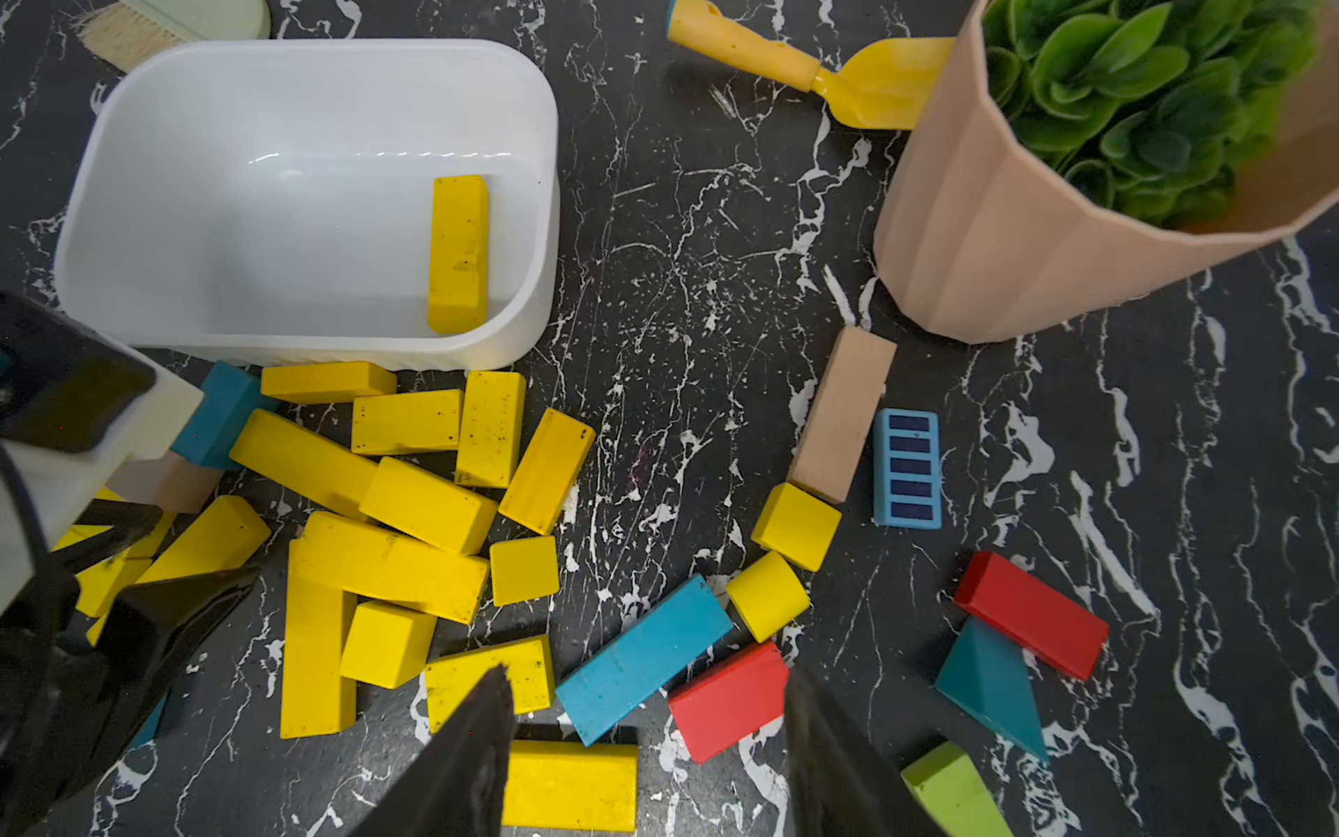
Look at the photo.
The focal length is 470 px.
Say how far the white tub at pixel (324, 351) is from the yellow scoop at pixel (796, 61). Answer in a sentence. The direct distance between the white tub and the yellow scoop works out to 31.6 centimetres.
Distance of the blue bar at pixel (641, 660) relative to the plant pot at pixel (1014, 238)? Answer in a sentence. The actual distance between the plant pot and the blue bar at pixel (641, 660) is close to 23.4 centimetres.
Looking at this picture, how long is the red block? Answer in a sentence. The estimate for the length of the red block is 5.9 centimetres.
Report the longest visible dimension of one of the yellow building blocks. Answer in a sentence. The overall length of one of the yellow building blocks works out to 9.4 centimetres.
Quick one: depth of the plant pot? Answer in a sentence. The distance from the camera to the plant pot is 18.2 centimetres.
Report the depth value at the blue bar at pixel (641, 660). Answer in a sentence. The distance between the camera and the blue bar at pixel (641, 660) comes out to 23.2 centimetres.
